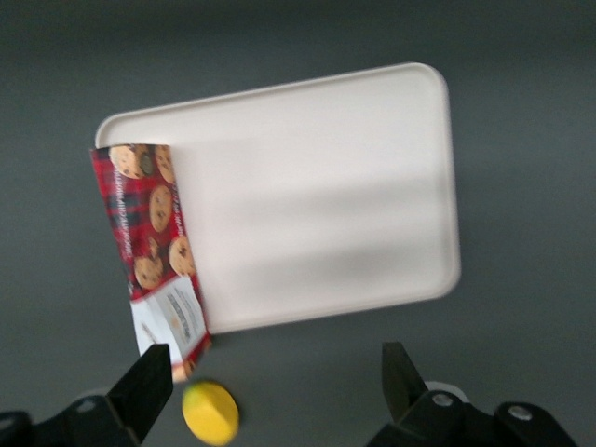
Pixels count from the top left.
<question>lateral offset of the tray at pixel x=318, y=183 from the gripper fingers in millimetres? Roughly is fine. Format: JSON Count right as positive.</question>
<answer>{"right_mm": 33}</answer>
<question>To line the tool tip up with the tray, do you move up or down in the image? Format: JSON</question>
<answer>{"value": "up"}</answer>
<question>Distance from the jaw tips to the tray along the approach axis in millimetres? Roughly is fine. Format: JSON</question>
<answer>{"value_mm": 260}</answer>
